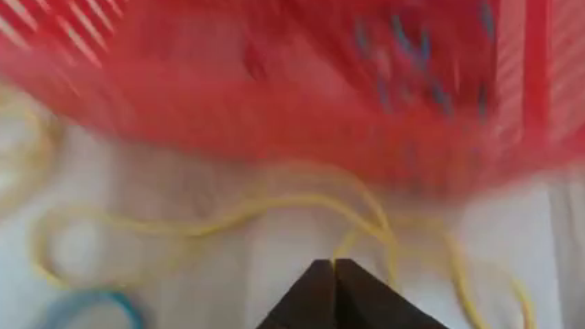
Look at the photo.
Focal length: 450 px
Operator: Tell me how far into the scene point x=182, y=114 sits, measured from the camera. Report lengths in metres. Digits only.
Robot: 0.115
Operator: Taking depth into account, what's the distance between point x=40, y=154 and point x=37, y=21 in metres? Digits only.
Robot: 0.040
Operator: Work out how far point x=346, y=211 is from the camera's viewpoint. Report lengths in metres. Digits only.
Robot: 0.133
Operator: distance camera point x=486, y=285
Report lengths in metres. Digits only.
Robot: 0.124
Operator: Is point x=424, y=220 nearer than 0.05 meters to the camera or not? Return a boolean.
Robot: false
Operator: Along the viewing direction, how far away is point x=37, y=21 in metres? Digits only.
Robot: 0.137
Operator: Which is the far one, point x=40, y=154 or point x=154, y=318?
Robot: point x=40, y=154
